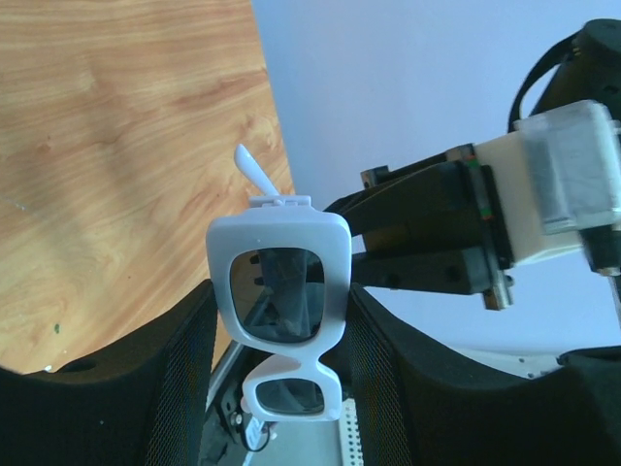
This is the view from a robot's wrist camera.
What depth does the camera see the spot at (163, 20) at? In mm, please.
386 mm
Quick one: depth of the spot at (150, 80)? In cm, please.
36.2 cm
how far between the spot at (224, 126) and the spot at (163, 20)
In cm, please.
13.1 cm
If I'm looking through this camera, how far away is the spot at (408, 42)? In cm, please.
59.0 cm
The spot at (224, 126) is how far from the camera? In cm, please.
48.5 cm
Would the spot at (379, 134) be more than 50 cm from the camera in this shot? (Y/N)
Y
